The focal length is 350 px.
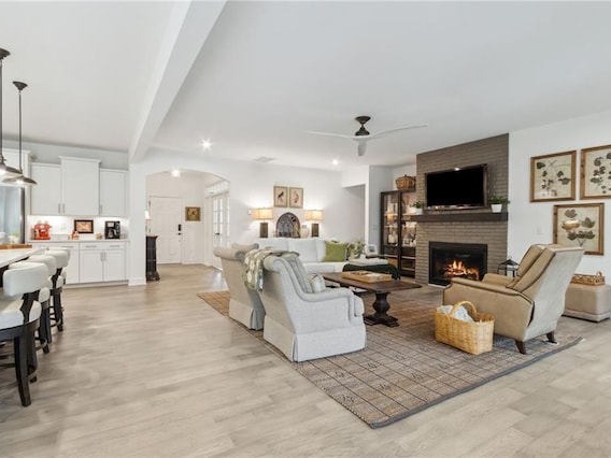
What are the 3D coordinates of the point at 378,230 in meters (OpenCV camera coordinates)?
(1.86, 0.04, 8.99)

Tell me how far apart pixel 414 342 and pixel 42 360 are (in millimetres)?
3458

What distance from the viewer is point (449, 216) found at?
21.4 ft

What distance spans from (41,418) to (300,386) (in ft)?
5.47

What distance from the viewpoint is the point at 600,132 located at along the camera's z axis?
476cm

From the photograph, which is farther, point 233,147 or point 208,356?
point 233,147

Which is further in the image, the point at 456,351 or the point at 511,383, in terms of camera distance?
the point at 456,351

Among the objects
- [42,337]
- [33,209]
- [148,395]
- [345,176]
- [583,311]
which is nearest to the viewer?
[148,395]

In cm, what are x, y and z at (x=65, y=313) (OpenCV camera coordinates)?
(-322, 113, 459)

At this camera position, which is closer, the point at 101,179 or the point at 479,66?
the point at 479,66

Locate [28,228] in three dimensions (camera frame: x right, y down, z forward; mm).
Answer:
(-5004, -11, 6177)

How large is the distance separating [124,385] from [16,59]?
3085 millimetres

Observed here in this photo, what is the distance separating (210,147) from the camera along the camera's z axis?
6.76 m

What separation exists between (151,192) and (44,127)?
16.2 ft

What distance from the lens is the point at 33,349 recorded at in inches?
105

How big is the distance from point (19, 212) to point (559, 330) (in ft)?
26.4

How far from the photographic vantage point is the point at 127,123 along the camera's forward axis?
5.12 meters

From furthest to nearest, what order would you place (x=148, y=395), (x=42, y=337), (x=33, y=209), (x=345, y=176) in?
(x=345, y=176) → (x=33, y=209) → (x=42, y=337) → (x=148, y=395)

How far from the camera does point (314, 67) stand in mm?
3314

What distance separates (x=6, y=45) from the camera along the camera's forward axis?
2908mm

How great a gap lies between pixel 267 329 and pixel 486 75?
3.37 meters

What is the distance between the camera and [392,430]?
2065 millimetres

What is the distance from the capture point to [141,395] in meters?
2.44
